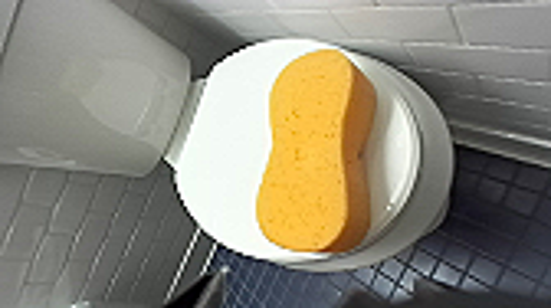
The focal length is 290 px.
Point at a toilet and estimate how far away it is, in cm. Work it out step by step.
Location: (106, 113)
Edges: (204, 229), (240, 50)
Size in the image = √((240 − 204)² + (229 − 50)²) = 183 px
Actual size ≈ 35.0 cm
Distance from the camera = focal length × actual size ÷ size in the image = 290 × 35.0 ÷ 183 = 55.5 cm
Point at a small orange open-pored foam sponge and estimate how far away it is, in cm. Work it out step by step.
Location: (313, 198)
Edges: (310, 251), (322, 51)
Size in the image = √((322 − 310)² + (251 − 51)²) = 200 px
Actual size ≈ 22.4 cm
Distance from the camera = focal length × actual size ÷ size in the image = 290 × 22.4 ÷ 200 = 32.5 cm
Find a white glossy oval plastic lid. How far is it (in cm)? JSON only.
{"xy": [221, 162], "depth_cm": 55.5}
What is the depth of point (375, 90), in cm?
34.7
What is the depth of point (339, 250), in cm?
30.4
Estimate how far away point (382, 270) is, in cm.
72.6
